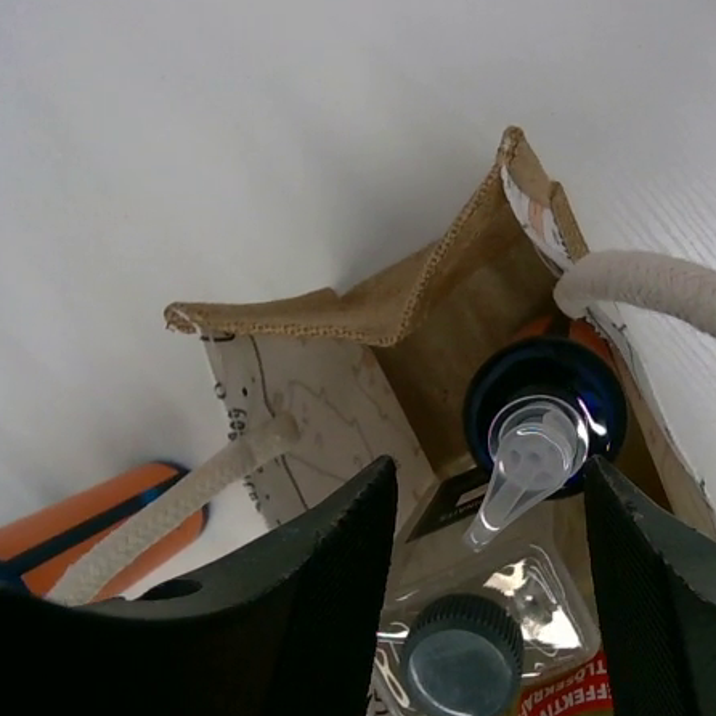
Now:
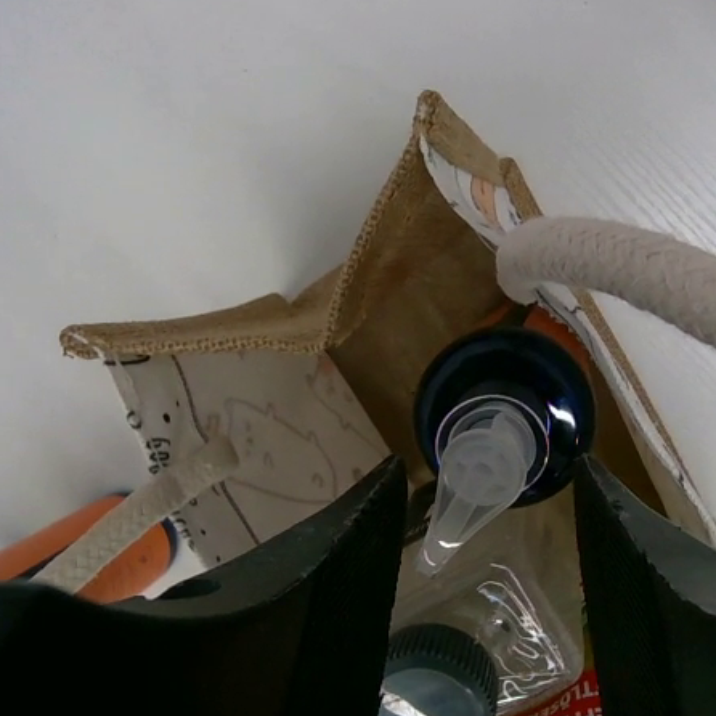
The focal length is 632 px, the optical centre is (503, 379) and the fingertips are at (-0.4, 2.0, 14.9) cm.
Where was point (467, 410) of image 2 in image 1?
[518, 407]
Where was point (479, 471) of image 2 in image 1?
[531, 459]
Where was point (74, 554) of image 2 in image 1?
[165, 504]
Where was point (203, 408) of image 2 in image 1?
[271, 386]
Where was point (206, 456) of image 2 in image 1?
[274, 429]
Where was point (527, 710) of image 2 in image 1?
[544, 682]
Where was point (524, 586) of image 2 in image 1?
[555, 567]
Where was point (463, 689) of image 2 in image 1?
[495, 651]
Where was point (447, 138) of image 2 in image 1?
[521, 167]
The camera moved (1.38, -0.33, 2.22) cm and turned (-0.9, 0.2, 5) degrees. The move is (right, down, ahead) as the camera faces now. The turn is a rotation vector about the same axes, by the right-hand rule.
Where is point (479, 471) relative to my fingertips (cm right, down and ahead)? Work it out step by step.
Same point in image 1: (531, 459)
Lens distortion: small
Without the rotation = (531, 459) rotated by (0.9, -0.2, -5) degrees = (535, 446)
Parallax in x = 535 - 479 = 56 px
Pixels from centre = 535 - 503 = 32 px
Depth = (focal length × move right - pixels from centre × move ahead) / parallax = (632 × 1.38 - 32 × 2.22) / 56 = (872.16 - 71.04) / 56 = 801.12 / 56 = 14.3 cm
Right of the camera = (x - centre x) × depth / focal length = (479 - 503) × 14.3 / 632 = -0.5 cm
Down from the camera = (y - centre y) × depth / focal length = (471 - 379) × 14.3 / 632 = 2.1 cm
From the fingertips = (right, down, depth) - fingertips = (-0.5, 2.1, 14.3) - (-0.4, 2.0, 14.9) = (-0.1, 0.1, -0.6) cm
Would the fingertips close on that exact spot? yes
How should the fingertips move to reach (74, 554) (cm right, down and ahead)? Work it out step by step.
Same point in image 1: (165, 504)
Lens distortion: small
Without the rotation = (165, 504) rotated by (0.9, -0.2, -5) degrees = (175, 523)
Parallax in x = 175 - 74 = 101 px
Pixels from centre = 175 - 503 = -328 px
Depth = (focal length × move right - pixels from centre × move ahead) / parallax = (632 × 1.38 - (-328) × 2.22) / 101 = (872.16 - (-728.16)) / 101 = 1600.32 / 101 = 15.8 cm
Right of the camera ≈ -10.9 cm
Down from the camera ≈ 4.5 cm
From the fingertips = (right, down, depth) - fingertips = (-10.9, 4.5, 15.8) - (-0.4, 2.0, 14.9) = (-10.5, 2.5, 0.9) cm
Would the fingertips close on that exact spot? no
